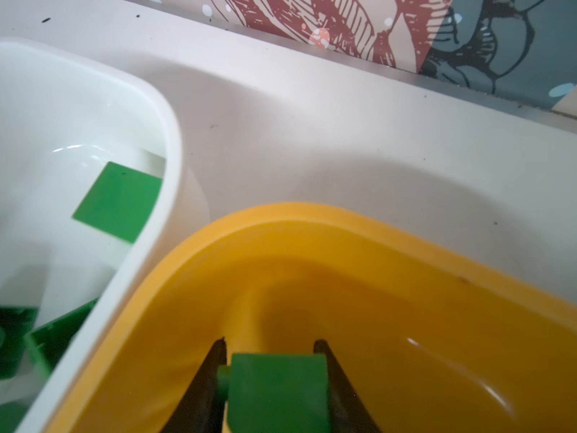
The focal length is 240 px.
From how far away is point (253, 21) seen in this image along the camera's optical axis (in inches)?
8.78

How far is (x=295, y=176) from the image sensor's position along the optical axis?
0.149 metres

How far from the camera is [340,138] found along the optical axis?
15.7cm

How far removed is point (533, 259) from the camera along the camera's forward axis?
128mm

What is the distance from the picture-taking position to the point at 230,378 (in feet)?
0.226

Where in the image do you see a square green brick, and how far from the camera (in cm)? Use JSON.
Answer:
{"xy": [277, 390], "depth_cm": 6.8}

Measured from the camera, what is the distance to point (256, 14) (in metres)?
0.217

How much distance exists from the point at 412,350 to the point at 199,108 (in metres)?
0.185

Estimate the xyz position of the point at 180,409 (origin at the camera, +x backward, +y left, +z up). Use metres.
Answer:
(-0.057, 0.026, -0.043)

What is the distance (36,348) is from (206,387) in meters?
0.085

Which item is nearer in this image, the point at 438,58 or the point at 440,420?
the point at 440,420

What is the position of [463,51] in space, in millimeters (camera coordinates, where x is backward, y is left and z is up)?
(-176, -120, 107)

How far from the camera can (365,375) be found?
112 millimetres

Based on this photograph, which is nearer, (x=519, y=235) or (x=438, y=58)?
(x=519, y=235)

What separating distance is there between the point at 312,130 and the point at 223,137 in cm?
5.9

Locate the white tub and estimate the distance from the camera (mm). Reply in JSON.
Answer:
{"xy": [169, 123], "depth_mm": 84}

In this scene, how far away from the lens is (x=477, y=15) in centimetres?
15.9

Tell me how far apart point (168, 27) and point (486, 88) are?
0.259 metres

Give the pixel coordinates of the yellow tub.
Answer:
(299,213)
